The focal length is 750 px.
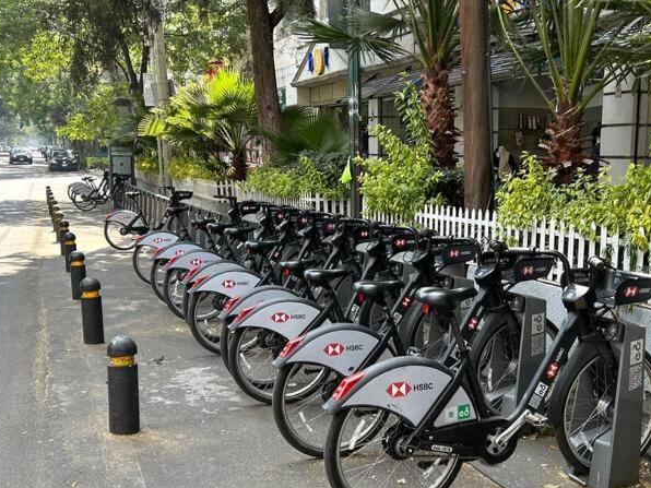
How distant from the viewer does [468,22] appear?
720cm

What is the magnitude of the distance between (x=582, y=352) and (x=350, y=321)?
1930mm

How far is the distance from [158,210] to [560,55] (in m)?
9.71

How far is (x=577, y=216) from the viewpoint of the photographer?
6.11 metres

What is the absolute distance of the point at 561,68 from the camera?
310 inches

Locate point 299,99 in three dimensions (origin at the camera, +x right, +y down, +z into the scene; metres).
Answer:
(-0.90, -5.27, 27.91)

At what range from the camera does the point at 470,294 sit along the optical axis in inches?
175

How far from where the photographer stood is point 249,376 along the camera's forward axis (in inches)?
230

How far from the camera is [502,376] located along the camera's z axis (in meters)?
4.83

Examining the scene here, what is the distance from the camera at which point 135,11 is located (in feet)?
50.5

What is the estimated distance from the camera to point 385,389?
3671 millimetres

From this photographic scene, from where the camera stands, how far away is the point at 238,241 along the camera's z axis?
904cm

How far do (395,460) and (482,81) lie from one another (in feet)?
14.9

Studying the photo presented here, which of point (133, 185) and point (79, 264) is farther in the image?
point (133, 185)

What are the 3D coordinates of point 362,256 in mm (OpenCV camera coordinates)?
(329, 108, 6656)

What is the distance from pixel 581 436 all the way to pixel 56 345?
5492 mm

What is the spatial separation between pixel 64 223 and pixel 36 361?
6.25 meters

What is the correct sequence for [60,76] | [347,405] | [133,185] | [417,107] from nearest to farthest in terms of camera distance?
1. [347,405]
2. [417,107]
3. [133,185]
4. [60,76]

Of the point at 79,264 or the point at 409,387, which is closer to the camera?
the point at 409,387

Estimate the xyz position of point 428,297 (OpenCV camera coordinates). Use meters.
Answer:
(0.55, 0.29, 3.97)

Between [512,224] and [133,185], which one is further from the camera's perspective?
[133,185]

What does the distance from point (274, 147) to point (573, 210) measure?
749 centimetres

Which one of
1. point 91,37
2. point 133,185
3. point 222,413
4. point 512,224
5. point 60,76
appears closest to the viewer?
point 222,413
